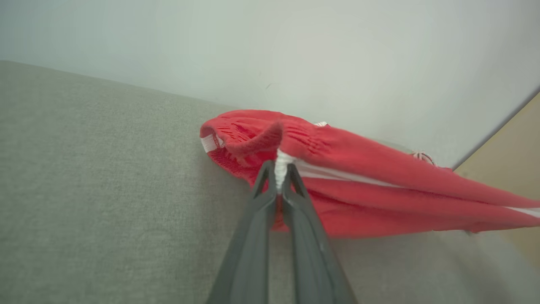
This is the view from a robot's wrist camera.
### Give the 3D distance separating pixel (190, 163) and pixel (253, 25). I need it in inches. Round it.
Around 15in

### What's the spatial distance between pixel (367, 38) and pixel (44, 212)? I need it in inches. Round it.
Around 27in

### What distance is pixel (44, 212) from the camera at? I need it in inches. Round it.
Around 5in

